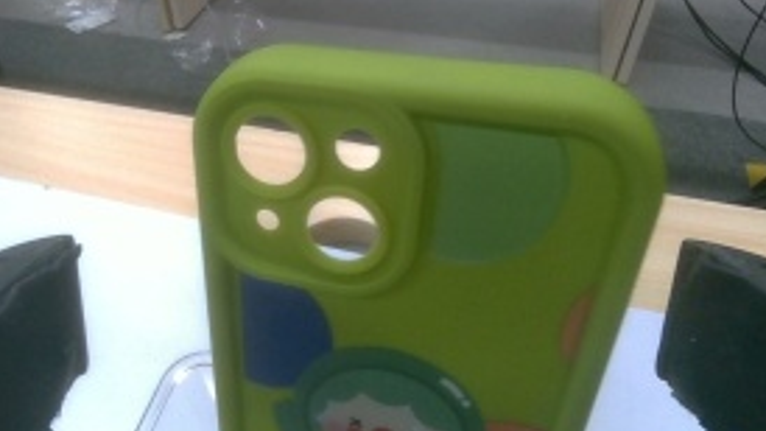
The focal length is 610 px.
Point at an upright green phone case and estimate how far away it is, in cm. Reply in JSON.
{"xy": [420, 300], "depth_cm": 11.1}
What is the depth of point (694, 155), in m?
1.305
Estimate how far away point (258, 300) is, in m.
0.120
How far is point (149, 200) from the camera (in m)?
0.331
